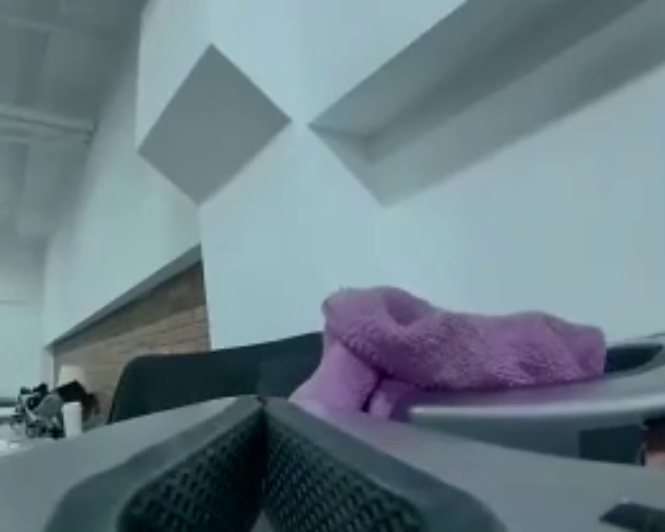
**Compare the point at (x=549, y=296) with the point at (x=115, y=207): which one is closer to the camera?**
The point at (x=549, y=296), by the look of it.

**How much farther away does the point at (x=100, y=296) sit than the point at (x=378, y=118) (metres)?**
Roughly 1.23 m farther from the camera.

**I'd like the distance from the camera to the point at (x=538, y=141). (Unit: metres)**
The depth is 0.56 m.

